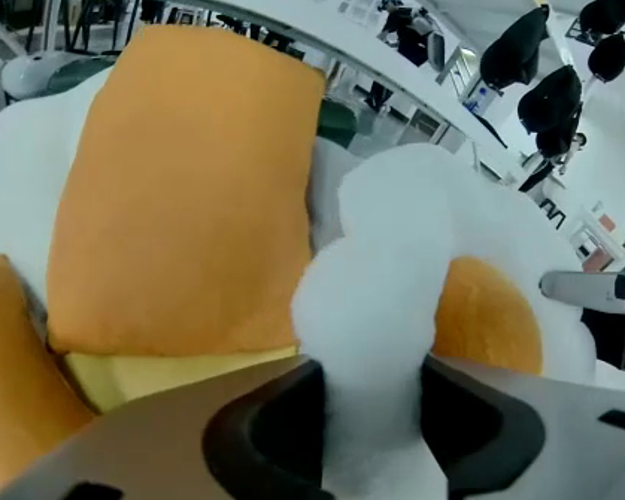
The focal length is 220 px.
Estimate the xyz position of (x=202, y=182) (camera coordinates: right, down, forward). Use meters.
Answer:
(-0.138, -0.080, 0.271)

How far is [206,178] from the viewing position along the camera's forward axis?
274 mm

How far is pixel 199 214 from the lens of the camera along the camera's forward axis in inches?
10.63

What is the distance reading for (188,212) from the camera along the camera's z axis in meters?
0.263

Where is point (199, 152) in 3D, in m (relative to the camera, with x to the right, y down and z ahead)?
(-0.147, -0.118, 0.269)

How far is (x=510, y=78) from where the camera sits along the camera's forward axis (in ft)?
0.981

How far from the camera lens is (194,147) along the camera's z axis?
26.6 centimetres

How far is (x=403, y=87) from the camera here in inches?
14.81

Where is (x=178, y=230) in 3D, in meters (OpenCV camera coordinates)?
(-0.158, -0.021, 0.258)

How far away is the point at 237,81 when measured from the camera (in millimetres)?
293

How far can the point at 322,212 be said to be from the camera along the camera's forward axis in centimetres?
39.7

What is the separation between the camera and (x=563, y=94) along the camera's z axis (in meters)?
0.306
